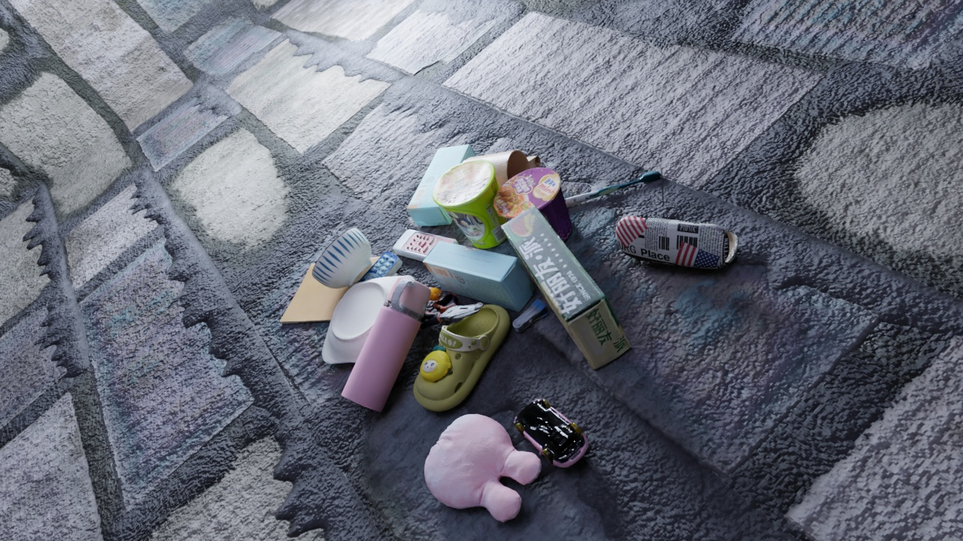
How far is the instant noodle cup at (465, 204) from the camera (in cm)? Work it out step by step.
Endpoints: (476, 158), (477, 248)
Actual size ≈ 15.0 cm
Size in pixels = √((477 − 476)² + (248 − 158)²) = 90 px
Focal length ≈ 690 px
Distance from the camera = focal length × actual size / size in pixels = 690 × 15.0 / 90 = 115.0 cm
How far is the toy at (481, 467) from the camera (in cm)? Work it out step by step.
Endpoints: (426, 456), (521, 506)
Actual size ≈ 13.3 cm
Size in pixels = √((521 − 426)² + (506 − 456)²) = 107 px
Distance from the camera = focal length × actual size / size in pixels = 690 × 13.3 / 107 = 85.8 cm
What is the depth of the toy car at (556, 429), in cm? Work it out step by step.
Endpoints: (524, 406), (579, 460)
Actual size ≈ 9.6 cm
Size in pixels = √((579 − 524)² + (460 − 406)²) = 77 px
Distance from the camera = focal length × actual size / size in pixels = 690 × 9.6 / 77 = 86.0 cm
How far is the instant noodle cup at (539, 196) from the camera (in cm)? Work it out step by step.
Endpoints: (494, 207), (567, 207)
Actual size ≈ 11.6 cm
Size in pixels = 567 − 494 = 73 px
Distance from the camera = focal length × actual size / size in pixels = 690 × 11.6 / 73 = 109.6 cm
